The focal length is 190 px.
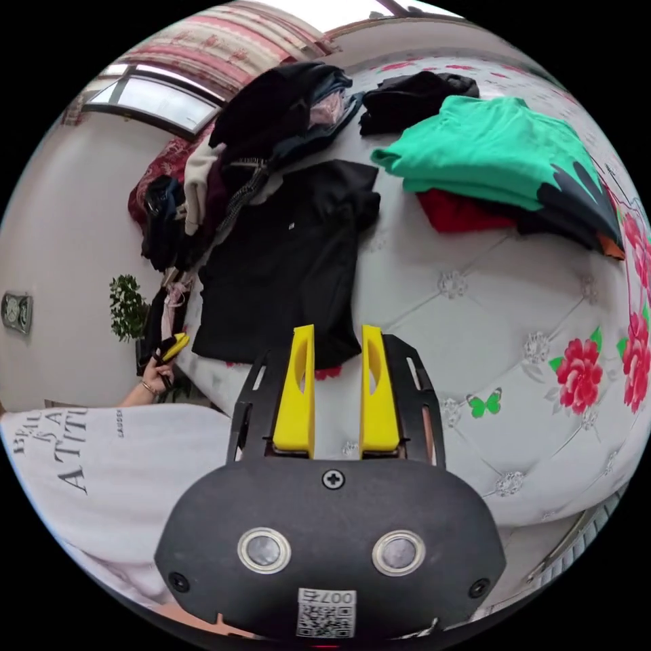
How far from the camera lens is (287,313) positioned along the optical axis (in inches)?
12.06

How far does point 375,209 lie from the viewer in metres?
0.226

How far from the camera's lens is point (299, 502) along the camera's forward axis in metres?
0.039

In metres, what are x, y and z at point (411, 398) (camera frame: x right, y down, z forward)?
(0.037, 0.027, 0.071)

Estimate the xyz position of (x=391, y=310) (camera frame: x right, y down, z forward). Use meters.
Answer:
(0.078, -0.026, 0.208)

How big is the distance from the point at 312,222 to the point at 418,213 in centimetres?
17.8

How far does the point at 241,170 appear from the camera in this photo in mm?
436

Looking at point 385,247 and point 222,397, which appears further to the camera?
point 222,397

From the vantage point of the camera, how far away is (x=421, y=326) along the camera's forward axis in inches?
7.31

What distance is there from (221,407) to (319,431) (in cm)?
29.1

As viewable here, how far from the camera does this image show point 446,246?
0.581ft

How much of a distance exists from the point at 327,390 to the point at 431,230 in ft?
0.781

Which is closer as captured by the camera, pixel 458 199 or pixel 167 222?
pixel 458 199

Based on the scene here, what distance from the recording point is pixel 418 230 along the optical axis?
199 mm

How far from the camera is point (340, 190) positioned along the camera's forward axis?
0.852 feet

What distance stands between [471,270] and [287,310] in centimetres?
26.4

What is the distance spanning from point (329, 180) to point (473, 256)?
0.279 meters

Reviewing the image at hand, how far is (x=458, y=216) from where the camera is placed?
15.0 cm

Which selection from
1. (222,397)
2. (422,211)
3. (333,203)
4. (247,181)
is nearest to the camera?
(422,211)

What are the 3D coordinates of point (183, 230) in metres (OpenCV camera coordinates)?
(-0.546, -0.400, 0.565)

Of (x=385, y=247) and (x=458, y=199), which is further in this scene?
(x=385, y=247)

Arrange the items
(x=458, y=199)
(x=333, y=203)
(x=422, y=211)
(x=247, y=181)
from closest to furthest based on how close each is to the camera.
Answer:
(x=458, y=199) → (x=422, y=211) → (x=333, y=203) → (x=247, y=181)

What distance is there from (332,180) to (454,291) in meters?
0.285
